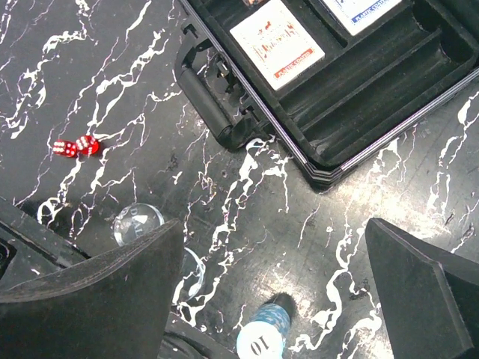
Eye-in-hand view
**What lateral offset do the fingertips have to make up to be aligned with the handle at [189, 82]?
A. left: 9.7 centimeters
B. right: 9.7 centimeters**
A

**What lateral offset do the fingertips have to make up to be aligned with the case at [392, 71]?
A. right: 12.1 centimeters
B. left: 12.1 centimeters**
A

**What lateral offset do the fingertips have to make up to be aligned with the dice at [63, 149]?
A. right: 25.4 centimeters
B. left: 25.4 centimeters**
B

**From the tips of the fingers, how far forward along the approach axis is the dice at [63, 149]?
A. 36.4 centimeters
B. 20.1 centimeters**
B

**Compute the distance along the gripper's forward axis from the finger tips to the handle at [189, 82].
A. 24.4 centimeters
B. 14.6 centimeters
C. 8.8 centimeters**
A

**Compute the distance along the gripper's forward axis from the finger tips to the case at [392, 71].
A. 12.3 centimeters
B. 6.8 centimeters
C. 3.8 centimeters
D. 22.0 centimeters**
D

